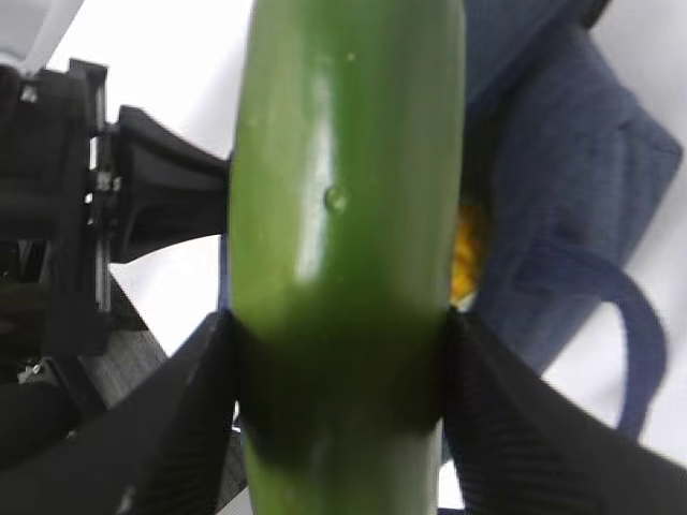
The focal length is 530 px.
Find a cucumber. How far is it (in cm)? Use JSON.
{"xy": [347, 176], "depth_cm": 9.3}
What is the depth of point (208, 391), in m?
0.09
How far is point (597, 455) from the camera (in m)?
0.07
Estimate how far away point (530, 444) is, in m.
0.07
